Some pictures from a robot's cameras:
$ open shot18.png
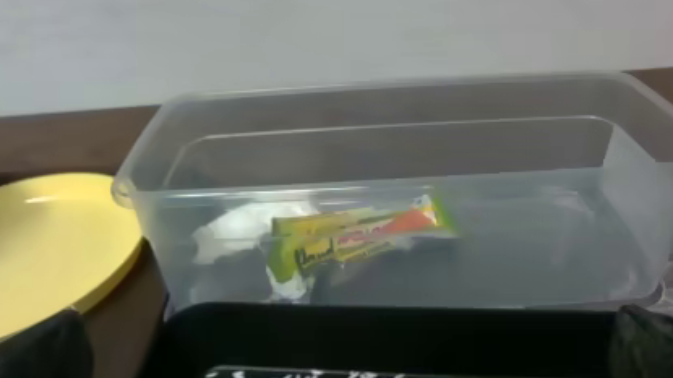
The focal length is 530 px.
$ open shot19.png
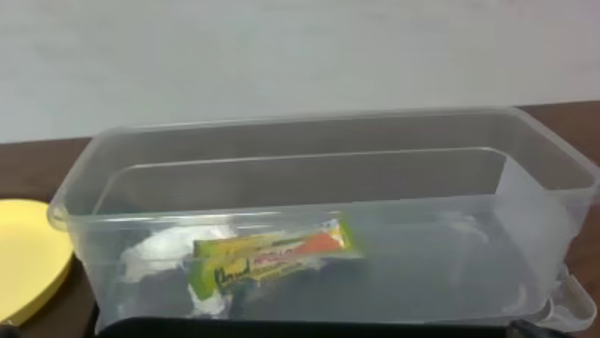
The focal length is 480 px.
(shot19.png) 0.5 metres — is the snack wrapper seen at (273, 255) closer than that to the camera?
yes

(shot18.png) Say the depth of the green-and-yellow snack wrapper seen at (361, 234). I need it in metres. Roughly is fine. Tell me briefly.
Roughly 0.30 metres from the viewpoint.

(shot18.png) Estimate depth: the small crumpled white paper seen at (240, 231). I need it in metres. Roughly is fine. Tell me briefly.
Estimated at 0.28 metres.

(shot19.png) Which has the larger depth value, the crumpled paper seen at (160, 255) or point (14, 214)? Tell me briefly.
Point (14, 214), I'd say.

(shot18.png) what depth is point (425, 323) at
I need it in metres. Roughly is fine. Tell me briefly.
About 0.27 metres.

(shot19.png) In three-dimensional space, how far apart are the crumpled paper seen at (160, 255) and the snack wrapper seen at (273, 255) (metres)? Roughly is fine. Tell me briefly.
approx 0.07 metres

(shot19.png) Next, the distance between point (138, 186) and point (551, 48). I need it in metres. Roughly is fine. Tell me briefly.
Somewhere around 0.52 metres.

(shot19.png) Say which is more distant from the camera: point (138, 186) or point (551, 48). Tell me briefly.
I think point (551, 48).

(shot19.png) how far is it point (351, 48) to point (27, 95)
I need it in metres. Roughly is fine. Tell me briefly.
0.40 metres

